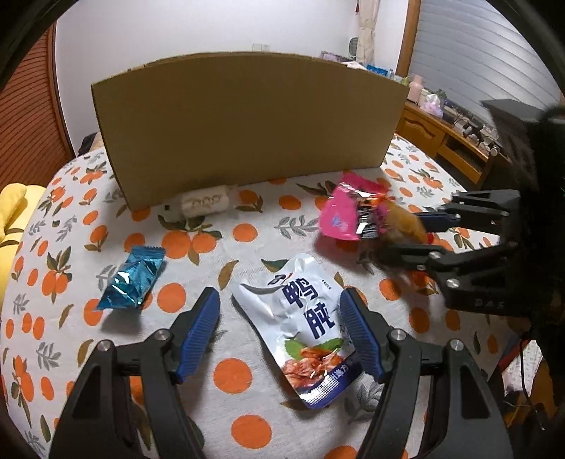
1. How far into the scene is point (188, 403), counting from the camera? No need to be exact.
8 centimetres
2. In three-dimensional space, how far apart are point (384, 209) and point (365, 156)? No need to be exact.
12 centimetres
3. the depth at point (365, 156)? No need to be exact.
24 centimetres
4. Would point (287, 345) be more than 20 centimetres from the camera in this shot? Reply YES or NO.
NO
